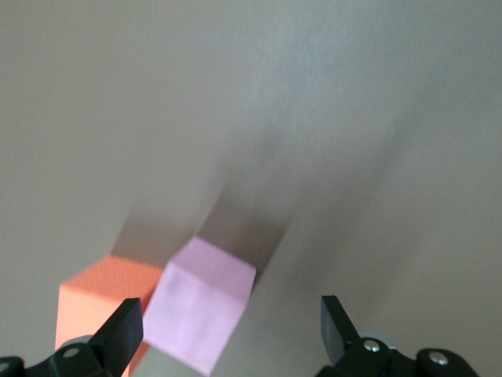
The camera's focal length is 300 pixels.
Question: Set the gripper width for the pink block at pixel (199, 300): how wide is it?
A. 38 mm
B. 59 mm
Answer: B.

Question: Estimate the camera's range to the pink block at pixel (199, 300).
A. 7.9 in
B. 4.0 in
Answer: A.

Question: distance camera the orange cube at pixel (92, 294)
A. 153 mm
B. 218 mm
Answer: B.

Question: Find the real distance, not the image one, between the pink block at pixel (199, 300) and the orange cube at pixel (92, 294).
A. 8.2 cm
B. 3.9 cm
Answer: A.

